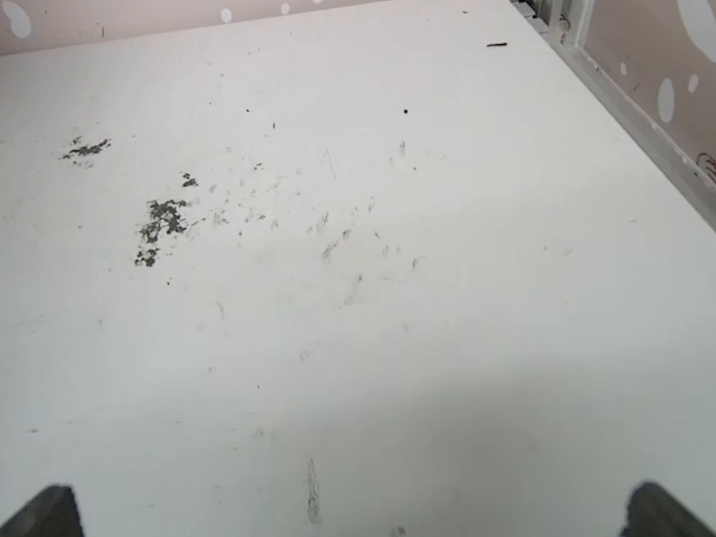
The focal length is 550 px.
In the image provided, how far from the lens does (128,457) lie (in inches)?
8.77

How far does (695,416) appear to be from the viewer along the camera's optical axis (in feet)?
0.74

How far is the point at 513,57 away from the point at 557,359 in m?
0.23

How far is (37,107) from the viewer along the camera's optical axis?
373mm

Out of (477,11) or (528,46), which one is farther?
(477,11)

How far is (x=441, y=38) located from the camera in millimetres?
413

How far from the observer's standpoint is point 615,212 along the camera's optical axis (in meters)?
0.29

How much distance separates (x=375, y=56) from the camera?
401mm

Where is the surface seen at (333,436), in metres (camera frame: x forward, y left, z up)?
(0.226, 0.009, -0.060)

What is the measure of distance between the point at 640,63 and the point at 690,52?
5.5cm

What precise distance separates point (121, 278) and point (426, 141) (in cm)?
18.8

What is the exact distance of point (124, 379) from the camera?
243 millimetres

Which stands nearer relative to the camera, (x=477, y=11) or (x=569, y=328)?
(x=569, y=328)

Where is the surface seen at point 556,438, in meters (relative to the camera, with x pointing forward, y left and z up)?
(0.223, -0.076, -0.059)

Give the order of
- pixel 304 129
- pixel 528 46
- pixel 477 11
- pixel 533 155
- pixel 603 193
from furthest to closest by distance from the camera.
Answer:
1. pixel 477 11
2. pixel 528 46
3. pixel 304 129
4. pixel 533 155
5. pixel 603 193

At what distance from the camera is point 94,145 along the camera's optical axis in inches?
13.58

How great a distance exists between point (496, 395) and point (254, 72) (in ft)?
0.90

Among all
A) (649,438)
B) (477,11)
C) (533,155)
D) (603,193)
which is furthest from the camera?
(477,11)

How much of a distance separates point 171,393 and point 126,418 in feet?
0.06

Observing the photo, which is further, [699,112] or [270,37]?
[270,37]

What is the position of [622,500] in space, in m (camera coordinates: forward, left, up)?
(0.209, -0.094, -0.076)

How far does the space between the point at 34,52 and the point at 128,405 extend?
0.33m

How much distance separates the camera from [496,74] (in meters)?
0.38
